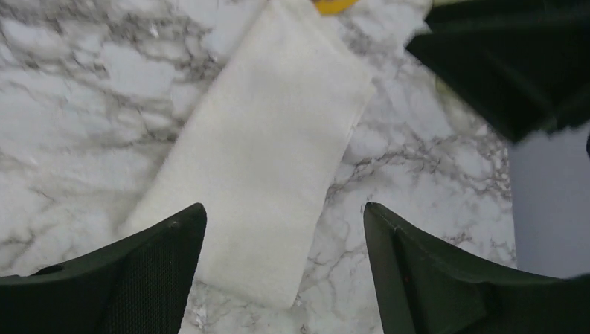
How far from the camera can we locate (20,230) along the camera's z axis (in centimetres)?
21.8

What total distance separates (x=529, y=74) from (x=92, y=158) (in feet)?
0.945

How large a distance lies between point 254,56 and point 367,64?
6.75 inches

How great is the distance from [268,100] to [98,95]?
15.1cm

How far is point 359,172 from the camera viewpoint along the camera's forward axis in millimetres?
395

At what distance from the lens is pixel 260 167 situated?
1.052ft

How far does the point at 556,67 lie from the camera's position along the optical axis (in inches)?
6.05

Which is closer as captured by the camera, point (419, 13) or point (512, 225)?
point (419, 13)

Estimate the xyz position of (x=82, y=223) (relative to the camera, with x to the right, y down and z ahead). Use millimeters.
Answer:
(-156, 42, 237)

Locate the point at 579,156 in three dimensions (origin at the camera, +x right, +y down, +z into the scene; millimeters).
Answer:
(504, -19, 557)

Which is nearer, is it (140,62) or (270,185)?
(140,62)

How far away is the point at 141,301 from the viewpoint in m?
0.089

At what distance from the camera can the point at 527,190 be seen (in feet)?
2.014

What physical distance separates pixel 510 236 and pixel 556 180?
0.133 meters

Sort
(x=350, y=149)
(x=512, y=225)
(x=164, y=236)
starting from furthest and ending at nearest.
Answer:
(x=512, y=225)
(x=350, y=149)
(x=164, y=236)

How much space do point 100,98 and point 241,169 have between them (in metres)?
0.129

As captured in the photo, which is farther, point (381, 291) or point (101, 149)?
point (101, 149)

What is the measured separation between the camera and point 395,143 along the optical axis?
439mm

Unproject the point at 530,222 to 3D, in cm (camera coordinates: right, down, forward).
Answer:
(45.2, 10.7, 60.6)

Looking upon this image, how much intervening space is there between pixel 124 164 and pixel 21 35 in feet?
0.368

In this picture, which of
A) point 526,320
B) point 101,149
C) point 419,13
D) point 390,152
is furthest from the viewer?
point 419,13

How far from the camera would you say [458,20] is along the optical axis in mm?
221

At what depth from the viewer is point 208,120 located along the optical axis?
11.52 inches
